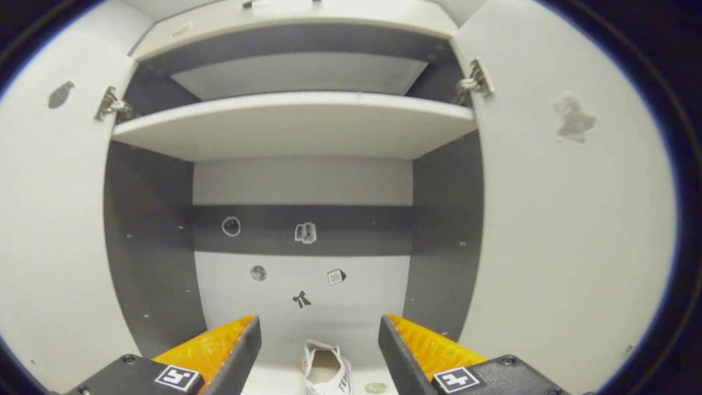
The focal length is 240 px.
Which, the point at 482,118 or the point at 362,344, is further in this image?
the point at 362,344

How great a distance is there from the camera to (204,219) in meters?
0.463

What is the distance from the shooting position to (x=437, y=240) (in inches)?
14.65

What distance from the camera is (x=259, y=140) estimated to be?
14.46 inches

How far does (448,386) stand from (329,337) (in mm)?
521

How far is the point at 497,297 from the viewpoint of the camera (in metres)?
0.180

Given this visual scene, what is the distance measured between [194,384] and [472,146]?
1.139 ft

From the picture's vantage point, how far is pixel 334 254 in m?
0.496

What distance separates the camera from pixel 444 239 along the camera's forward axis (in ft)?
1.146

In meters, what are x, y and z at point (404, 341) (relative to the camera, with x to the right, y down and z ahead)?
(0.033, 0.086, 0.104)

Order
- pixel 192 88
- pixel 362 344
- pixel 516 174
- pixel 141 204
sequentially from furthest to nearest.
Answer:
pixel 362 344 → pixel 192 88 → pixel 141 204 → pixel 516 174

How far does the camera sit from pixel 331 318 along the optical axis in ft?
1.574

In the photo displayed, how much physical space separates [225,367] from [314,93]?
27.5cm

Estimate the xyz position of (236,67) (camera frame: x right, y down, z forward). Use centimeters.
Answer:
(-19.5, -28.4, 33.8)

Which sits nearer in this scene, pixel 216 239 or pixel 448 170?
pixel 448 170

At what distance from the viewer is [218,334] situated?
0.097 m

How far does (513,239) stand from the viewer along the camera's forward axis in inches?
6.96

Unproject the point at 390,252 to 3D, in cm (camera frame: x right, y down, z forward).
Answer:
(9.0, 13.5, 50.6)

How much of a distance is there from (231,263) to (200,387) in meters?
0.480

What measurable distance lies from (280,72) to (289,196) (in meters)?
0.300

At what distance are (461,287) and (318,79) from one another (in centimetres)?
48.9

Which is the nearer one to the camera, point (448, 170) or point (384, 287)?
point (448, 170)

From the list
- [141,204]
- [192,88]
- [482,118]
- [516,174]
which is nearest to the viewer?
[516,174]
